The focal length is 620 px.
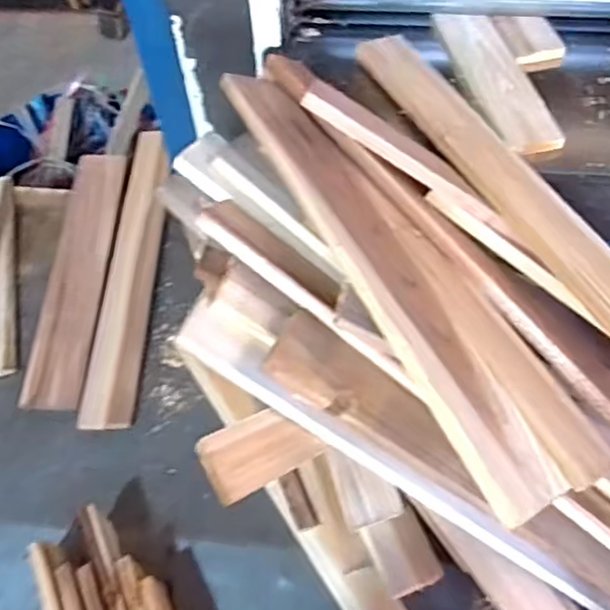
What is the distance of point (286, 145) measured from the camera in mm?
547

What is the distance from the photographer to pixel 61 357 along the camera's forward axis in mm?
807

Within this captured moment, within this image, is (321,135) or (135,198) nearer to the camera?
(321,135)

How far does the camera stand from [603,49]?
28.16 inches

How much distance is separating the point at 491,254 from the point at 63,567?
20.23 inches

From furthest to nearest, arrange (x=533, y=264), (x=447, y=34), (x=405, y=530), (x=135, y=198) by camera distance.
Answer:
(x=135, y=198)
(x=447, y=34)
(x=405, y=530)
(x=533, y=264)

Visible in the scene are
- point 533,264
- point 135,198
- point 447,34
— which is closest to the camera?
point 533,264

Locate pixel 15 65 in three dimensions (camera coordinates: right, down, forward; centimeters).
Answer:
(-94.4, -79.1, 199.7)

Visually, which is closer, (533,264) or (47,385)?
(533,264)

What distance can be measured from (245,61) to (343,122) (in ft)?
0.737

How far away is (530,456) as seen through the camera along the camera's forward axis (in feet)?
1.438

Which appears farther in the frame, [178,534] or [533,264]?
[178,534]

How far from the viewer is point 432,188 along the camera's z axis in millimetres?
582

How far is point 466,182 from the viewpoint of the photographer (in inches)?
23.08

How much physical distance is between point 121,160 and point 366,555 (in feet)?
2.208

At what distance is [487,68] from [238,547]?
59.7cm

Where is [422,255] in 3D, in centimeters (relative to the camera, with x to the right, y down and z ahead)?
(10.3, -4.5, 53.6)

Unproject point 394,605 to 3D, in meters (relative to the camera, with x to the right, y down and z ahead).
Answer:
(0.087, 0.286, 0.626)

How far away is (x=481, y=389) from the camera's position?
0.462m

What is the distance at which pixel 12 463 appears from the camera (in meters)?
0.751

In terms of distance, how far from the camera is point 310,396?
494 millimetres

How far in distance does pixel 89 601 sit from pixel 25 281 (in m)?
0.452

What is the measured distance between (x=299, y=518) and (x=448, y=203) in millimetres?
365
